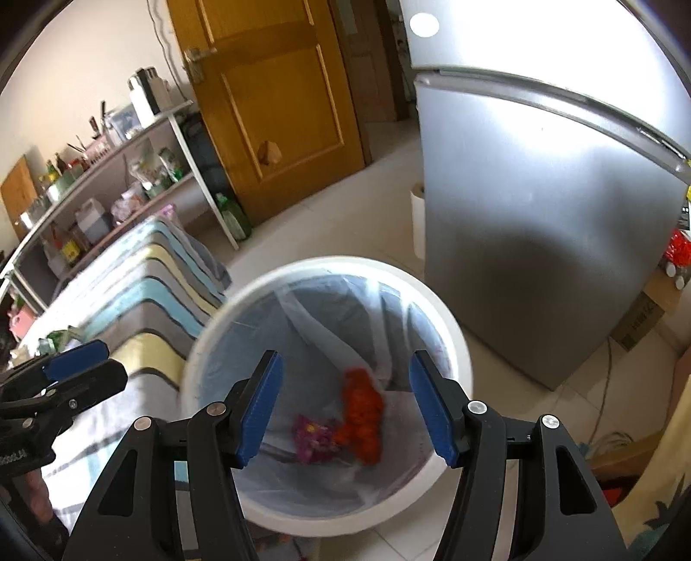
**Of the spot at column 459, row 462 and the spot at column 477, row 196, is the latter farther from the camera? Return JSON.**
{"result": true}

**Looking at this photo, what's the depth of the spot at column 511, row 389 (m)? Return JSON.**
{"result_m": 0.531}

**Quick one: depth of the spot at column 543, row 166 (m)? Return JSON.**
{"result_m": 0.259}

**camera to the spot at column 399, row 87 distance pls
In m, please. Return JSON.**
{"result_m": 2.065}

